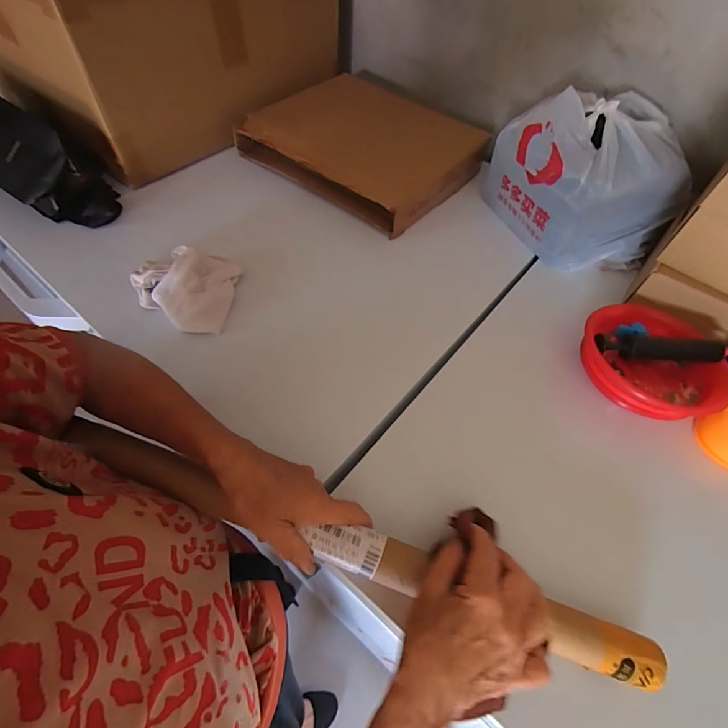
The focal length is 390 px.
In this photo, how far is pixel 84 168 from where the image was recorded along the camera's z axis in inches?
23.27

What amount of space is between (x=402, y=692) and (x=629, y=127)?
27.01 inches

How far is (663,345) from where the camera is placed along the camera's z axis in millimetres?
473

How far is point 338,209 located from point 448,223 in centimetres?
19.2

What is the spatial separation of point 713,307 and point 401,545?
0.49 m

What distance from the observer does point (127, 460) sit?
0.35m

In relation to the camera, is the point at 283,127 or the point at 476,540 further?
the point at 283,127

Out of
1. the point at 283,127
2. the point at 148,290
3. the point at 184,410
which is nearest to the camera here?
the point at 184,410

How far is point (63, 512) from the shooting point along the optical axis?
0.742 ft

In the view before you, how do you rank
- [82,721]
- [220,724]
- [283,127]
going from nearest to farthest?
[82,721]
[220,724]
[283,127]

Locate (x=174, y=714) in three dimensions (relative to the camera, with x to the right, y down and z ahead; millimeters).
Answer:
(-112, 206, 228)

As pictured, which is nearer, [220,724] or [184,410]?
[220,724]

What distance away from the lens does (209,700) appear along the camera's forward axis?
0.25 metres

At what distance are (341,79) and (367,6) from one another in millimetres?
129

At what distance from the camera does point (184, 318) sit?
0.49 metres

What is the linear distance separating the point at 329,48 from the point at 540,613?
103.6cm

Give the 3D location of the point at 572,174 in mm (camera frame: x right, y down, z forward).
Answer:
(274, -250, 510)

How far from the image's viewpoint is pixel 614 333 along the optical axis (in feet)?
1.64

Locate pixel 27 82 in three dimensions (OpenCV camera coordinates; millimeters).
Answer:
(-543, -454, 625)

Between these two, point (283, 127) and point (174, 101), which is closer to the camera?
point (174, 101)

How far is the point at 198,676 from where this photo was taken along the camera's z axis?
253 millimetres

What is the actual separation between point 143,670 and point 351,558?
0.504 ft

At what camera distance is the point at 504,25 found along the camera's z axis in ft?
2.37
